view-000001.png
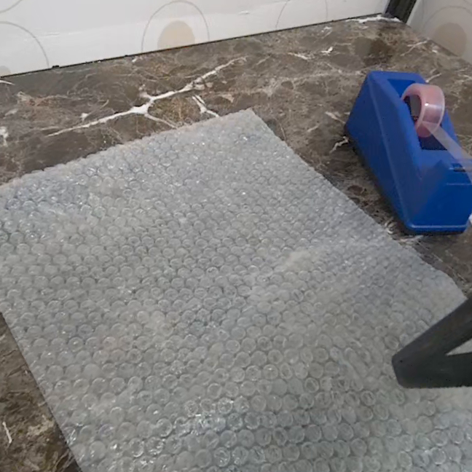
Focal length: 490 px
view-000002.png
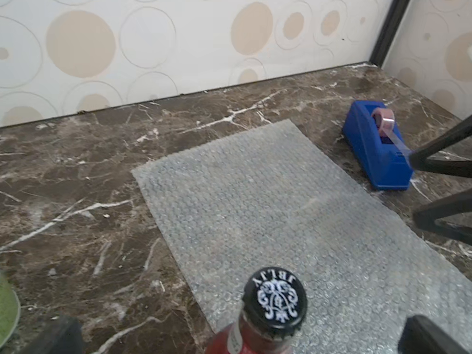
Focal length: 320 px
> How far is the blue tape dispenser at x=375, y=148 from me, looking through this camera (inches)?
20.2 in
